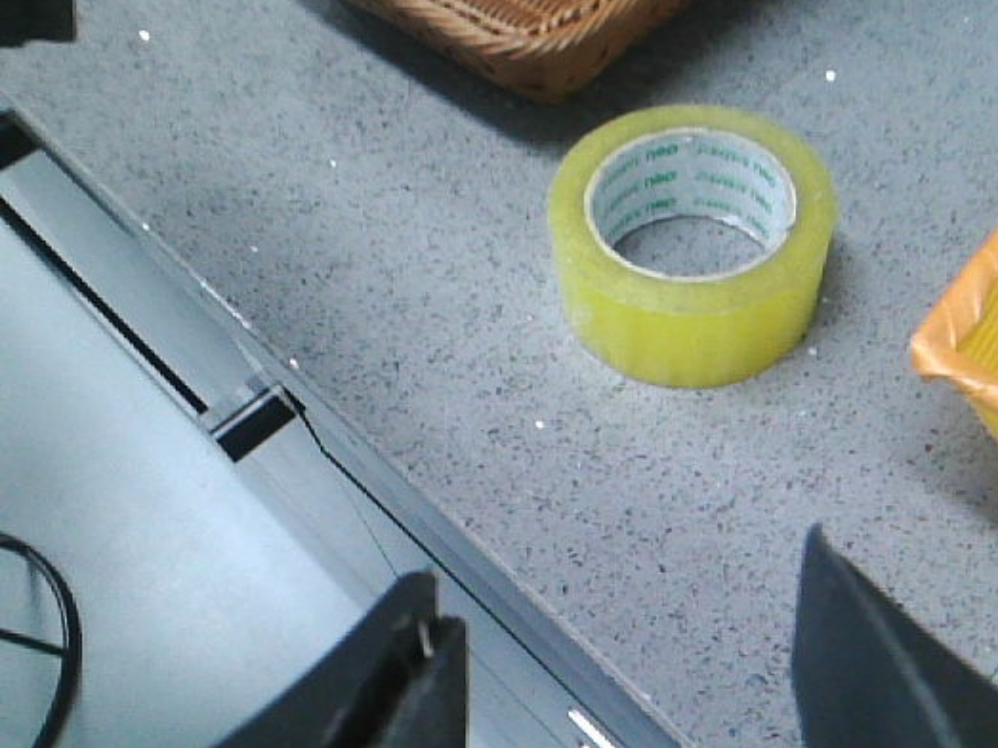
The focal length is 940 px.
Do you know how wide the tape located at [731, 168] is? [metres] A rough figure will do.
0.10
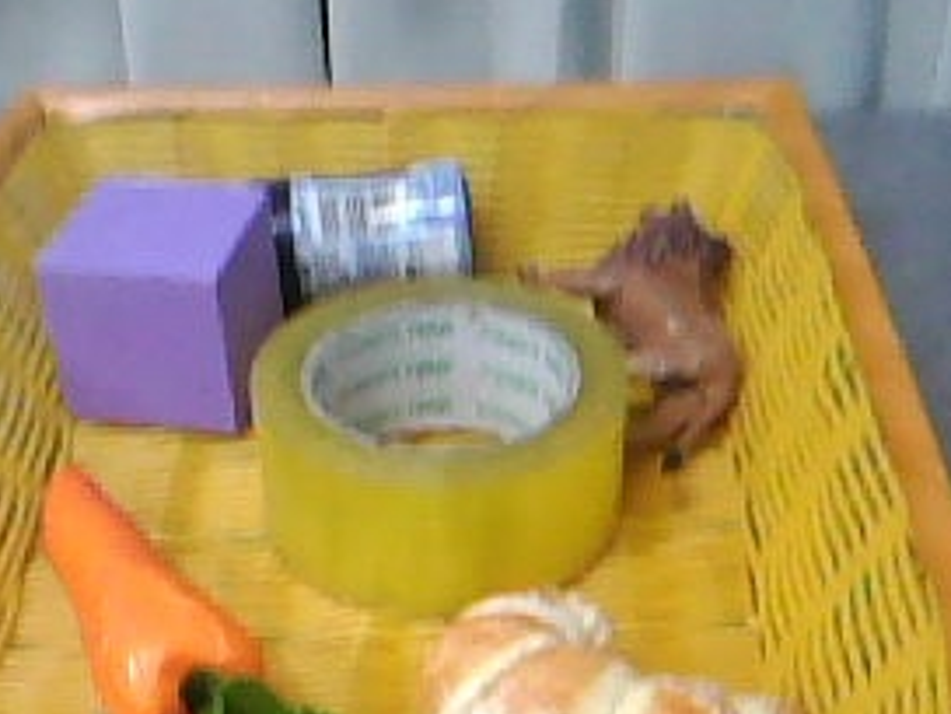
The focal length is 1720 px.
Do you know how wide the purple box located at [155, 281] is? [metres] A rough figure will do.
0.08
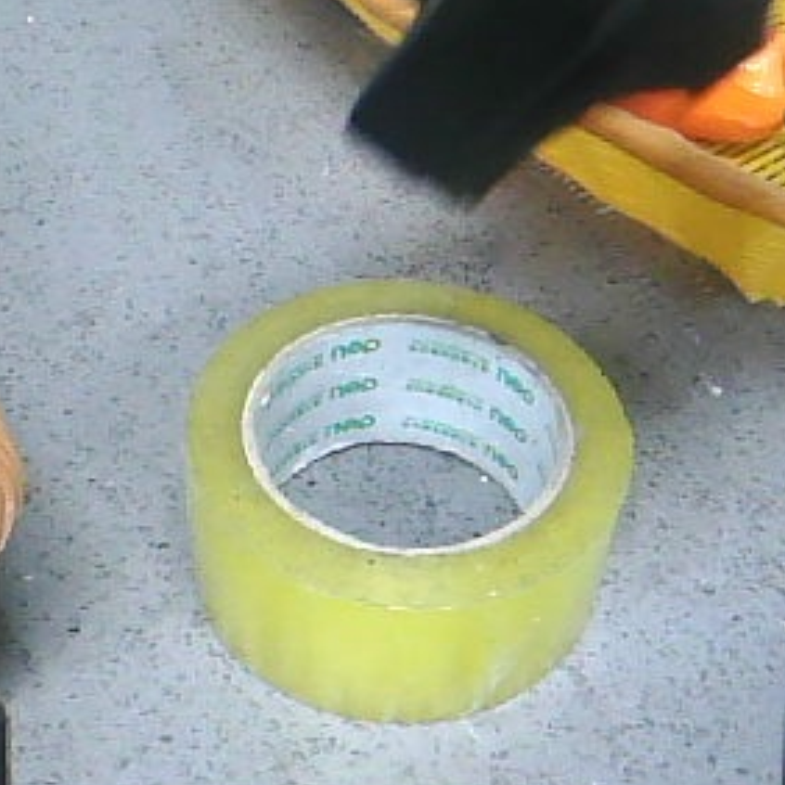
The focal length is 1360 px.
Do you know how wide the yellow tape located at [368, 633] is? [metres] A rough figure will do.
0.10
